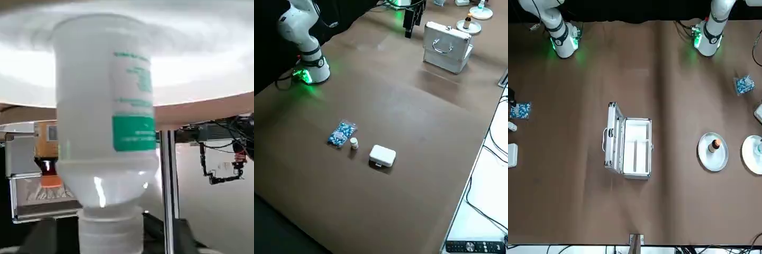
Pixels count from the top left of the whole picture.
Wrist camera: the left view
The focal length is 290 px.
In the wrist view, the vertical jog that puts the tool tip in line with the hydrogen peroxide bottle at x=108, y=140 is 5.4 cm up.
